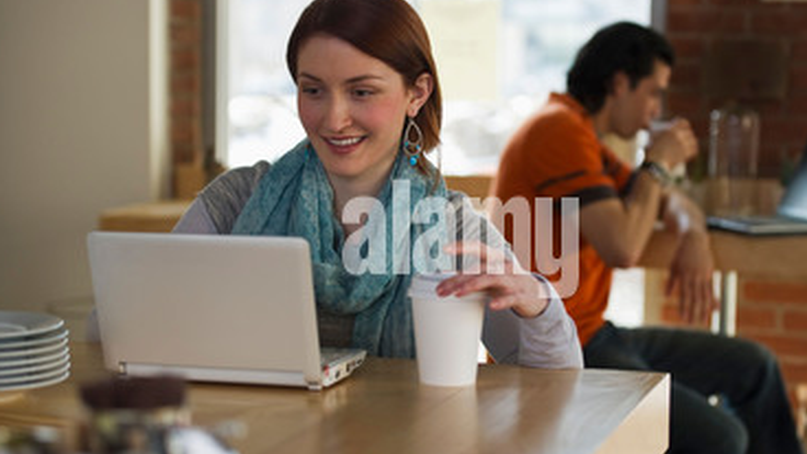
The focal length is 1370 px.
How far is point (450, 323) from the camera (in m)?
1.56
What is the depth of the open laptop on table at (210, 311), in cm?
153.0
